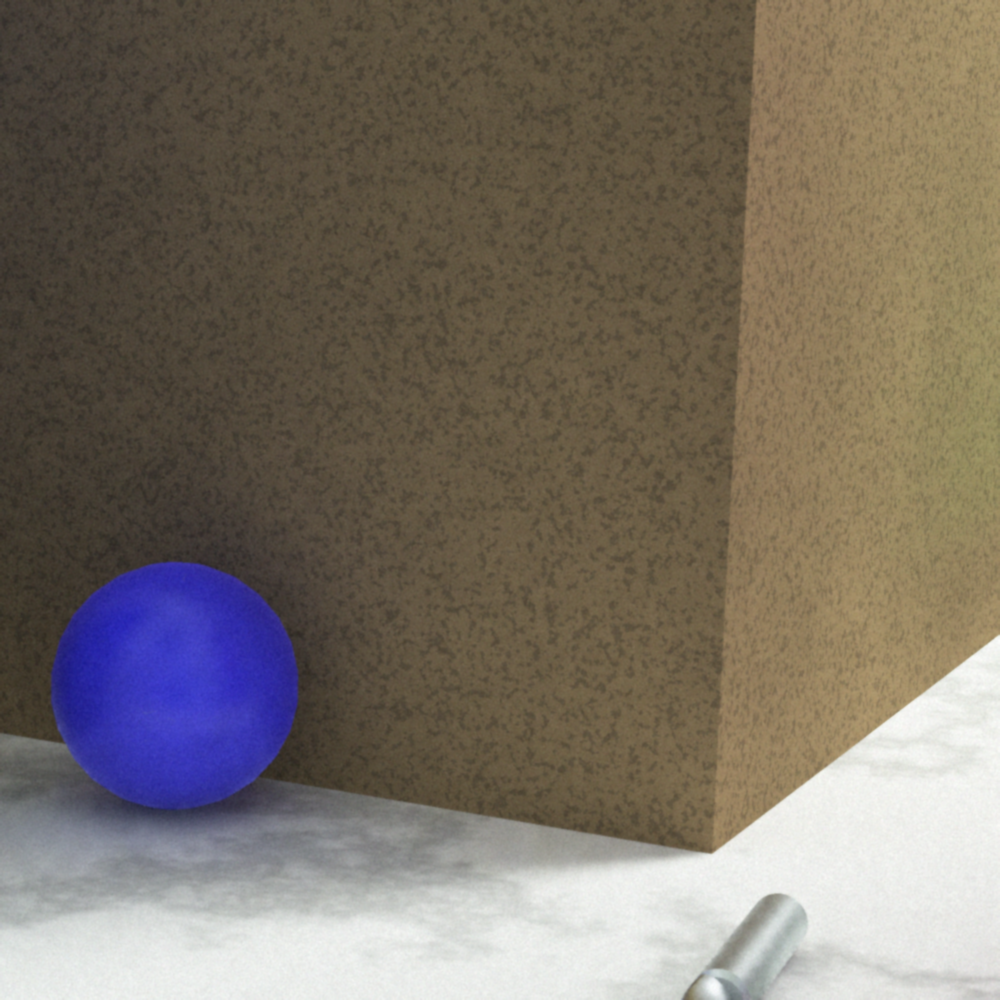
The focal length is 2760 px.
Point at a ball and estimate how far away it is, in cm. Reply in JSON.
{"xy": [174, 685], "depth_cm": 46.0}
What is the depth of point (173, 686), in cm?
46.0
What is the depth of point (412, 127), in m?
0.470
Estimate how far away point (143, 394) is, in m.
0.501
